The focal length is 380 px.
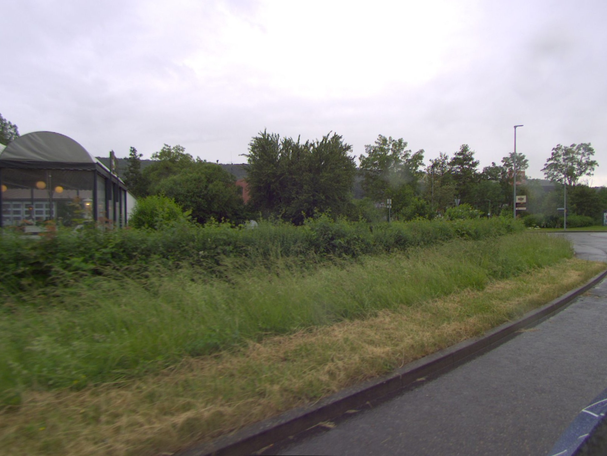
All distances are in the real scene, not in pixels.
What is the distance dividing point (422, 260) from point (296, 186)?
18.4m

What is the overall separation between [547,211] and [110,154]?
65.1 metres

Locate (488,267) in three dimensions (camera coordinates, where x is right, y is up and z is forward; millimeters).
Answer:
(4309, -885, 8953)

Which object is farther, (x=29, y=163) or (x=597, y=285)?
(x=29, y=163)

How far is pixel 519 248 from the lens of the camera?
12282 millimetres

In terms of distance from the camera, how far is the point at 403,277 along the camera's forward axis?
7083mm

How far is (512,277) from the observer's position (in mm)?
8903

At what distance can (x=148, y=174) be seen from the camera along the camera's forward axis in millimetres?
68234

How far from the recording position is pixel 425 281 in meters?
6.71

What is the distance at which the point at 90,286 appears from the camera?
4759mm

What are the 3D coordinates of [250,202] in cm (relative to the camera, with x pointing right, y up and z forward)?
(-371, 171, 2611)

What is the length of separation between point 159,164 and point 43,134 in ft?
176

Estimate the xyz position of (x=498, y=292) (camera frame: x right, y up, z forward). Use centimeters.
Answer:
(380, -120, 748)

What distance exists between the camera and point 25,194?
12.6 meters

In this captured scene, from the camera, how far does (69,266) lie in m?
4.87

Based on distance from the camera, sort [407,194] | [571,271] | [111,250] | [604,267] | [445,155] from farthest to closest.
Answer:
[445,155] → [407,194] → [604,267] → [571,271] → [111,250]

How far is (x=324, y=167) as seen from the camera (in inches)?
1098

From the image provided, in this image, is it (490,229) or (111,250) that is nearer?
(111,250)

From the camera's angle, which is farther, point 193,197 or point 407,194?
point 407,194

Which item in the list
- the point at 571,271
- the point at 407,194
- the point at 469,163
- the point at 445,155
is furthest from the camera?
the point at 469,163

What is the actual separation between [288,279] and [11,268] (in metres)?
4.30

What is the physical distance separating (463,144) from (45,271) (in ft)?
272

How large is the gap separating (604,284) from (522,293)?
4341 millimetres
